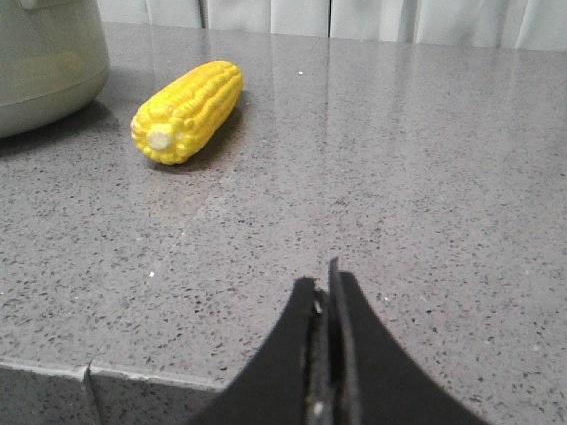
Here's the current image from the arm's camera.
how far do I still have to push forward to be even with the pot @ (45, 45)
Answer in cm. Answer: 26.3 cm
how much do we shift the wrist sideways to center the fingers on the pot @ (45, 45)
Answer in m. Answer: Left 0.197 m
